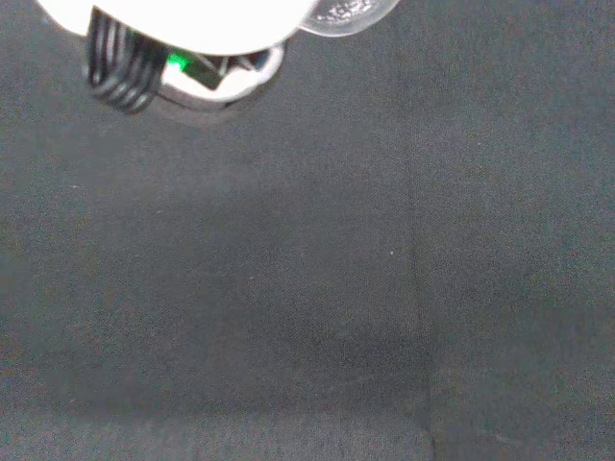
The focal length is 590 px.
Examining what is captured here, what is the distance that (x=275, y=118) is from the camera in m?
0.238

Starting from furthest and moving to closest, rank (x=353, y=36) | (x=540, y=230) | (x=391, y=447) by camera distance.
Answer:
(x=353, y=36) → (x=540, y=230) → (x=391, y=447)

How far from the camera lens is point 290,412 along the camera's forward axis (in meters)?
0.201

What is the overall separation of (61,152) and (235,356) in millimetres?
107

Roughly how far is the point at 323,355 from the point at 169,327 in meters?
0.056

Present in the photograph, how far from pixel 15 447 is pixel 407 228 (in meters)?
0.156

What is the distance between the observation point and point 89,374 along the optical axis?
0.672ft

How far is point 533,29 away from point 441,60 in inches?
1.71

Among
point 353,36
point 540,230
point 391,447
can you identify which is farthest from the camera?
point 353,36

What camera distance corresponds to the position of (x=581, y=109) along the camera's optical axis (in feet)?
0.791

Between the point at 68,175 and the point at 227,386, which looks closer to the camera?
the point at 227,386

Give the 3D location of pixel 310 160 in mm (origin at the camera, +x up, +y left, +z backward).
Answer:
(28, 0, -232)

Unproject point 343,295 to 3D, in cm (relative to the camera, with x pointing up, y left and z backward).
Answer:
(-2.4, -1.2, -21.5)

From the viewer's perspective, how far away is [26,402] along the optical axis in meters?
0.202

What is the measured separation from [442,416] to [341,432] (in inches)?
1.37

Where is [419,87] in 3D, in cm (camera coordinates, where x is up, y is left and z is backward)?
(6.0, -4.5, -24.4)

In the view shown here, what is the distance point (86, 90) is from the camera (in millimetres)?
241

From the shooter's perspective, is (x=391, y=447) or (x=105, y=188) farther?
(x=105, y=188)

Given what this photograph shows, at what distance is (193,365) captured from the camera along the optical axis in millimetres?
206

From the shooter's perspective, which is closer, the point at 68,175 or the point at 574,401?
the point at 574,401

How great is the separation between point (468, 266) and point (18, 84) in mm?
194

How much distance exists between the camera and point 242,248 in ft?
0.723

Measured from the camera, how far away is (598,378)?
0.206m
